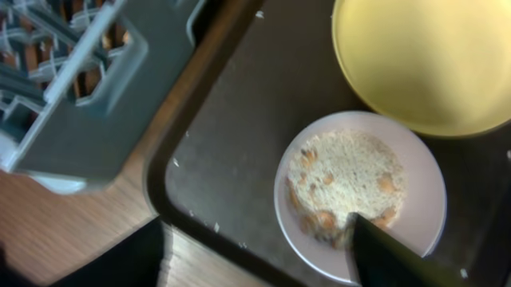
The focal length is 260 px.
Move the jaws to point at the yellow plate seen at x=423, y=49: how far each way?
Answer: Right by 15.7 cm; up by 5.1 cm.
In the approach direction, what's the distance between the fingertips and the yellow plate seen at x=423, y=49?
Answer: 18.2 cm.
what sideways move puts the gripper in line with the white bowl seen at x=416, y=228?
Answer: Right by 12.4 cm.
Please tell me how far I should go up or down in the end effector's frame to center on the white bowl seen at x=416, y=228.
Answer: Down by 7.0 cm.
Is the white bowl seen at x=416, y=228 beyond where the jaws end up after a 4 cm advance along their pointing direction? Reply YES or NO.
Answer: YES.
